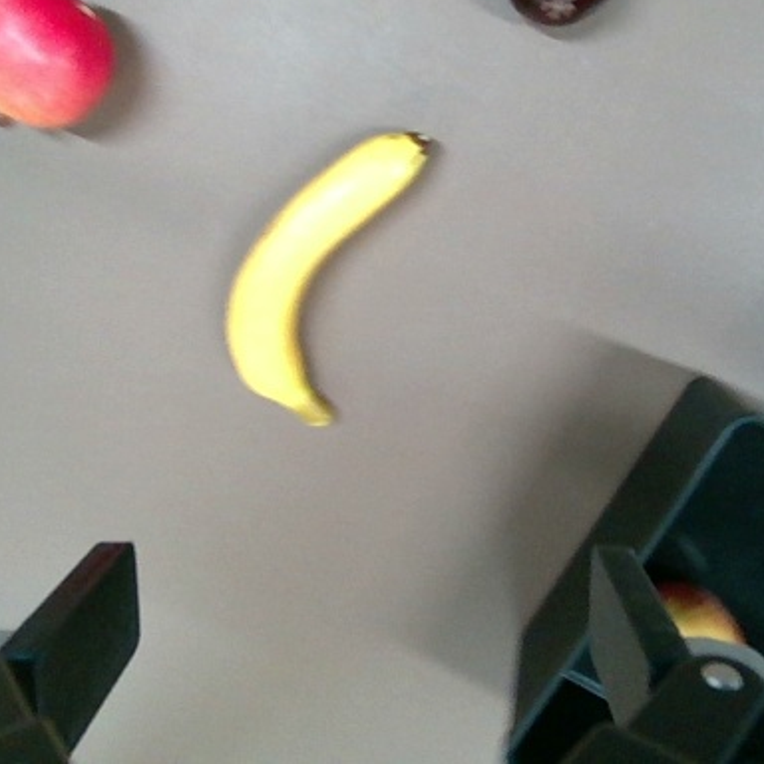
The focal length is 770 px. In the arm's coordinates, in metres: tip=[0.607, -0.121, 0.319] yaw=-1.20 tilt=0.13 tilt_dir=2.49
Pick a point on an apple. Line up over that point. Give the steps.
Apple: pixel (36, 48)
Going straight down, the gripper lands at: (455, 313)
Gap right in the image ≈ -0.217 m
Gap up in the image ≈ 0.159 m
Image right, in the arm's axes = (cos(yaw), sin(yaw)) = (cos(-1.20), sin(-1.20)) = (0.362, -0.932)
Image up, in the arm's axes = (-sin(yaw), cos(yaw)) = (0.932, 0.362)
Move = gap right × image right + gap up × image up = -0.217 × (0.362, -0.932) + 0.159 × (0.932, 0.362) = (0.070, 0.260) m
Goal = tip + move = (0.607, -0.121) + (0.070, 0.260) = (0.677, 0.139) m
Length of the move = √(0.070² + 0.260²) = 0.269 m
Lined up to begin with (within 0.02 m)? 0.269 ≥ 0.02, so no
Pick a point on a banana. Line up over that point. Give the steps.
Banana: pixel (363, 182)
Going straight down, the gripper lands at: (455, 313)
Gap right in the image ≈ -0.048 m
Gap up in the image ≈ 0.083 m
Image right, in the arm's axes = (cos(yaw), sin(yaw)) = (cos(-1.20), sin(-1.20)) = (0.362, -0.932)
Image up, in the arm's axes = (-sin(yaw), cos(yaw)) = (0.932, 0.362)
Move = gap right × image right + gap up × image up = -0.048 × (0.362, -0.932) + 0.083 × (0.932, 0.362) = (0.060, 0.075) m
Goal = tip + move = (0.607, -0.121) + (0.060, 0.075) = (0.667, -0.046) m
Length of the move = √(0.060² + 0.075²) = 0.096 m
Lined up to begin with (within 0.02 m)? 0.096 ≥ 0.02, so no
